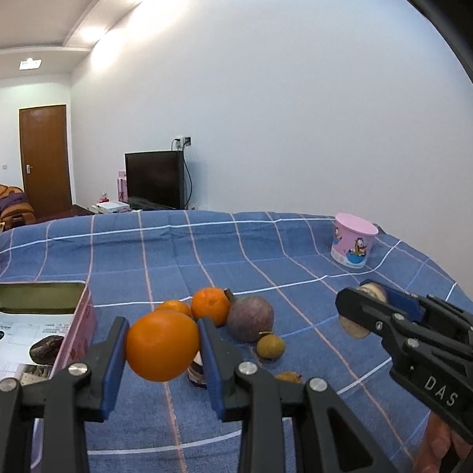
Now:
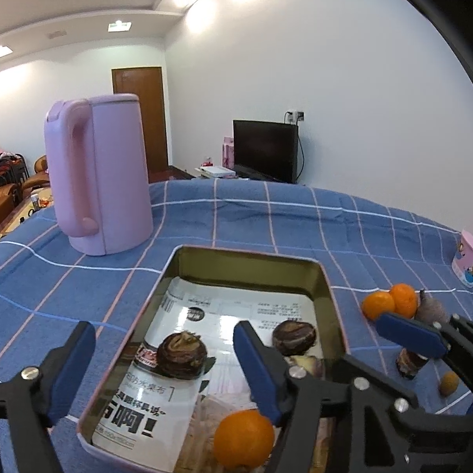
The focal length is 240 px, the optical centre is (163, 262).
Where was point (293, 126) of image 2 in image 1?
[178, 153]
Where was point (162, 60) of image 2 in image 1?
[68, 98]
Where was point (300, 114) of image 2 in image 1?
[187, 139]
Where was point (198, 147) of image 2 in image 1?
[98, 183]
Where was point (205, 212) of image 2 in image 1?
[39, 252]
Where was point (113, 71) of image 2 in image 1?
[21, 110]
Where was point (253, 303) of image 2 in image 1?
[41, 324]
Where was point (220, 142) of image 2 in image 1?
[116, 176]
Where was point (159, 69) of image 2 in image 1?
[64, 107]
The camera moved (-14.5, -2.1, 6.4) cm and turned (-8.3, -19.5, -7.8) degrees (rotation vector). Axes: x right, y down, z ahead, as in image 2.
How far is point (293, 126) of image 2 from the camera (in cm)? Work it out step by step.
Same point in image 1: (178, 153)
Lens distortion: too large to triangulate
Depth: about 120.2 cm
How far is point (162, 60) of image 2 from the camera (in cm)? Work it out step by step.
Same point in image 1: (68, 98)
Lens distortion: too large to triangulate
Depth: about 315.6 cm
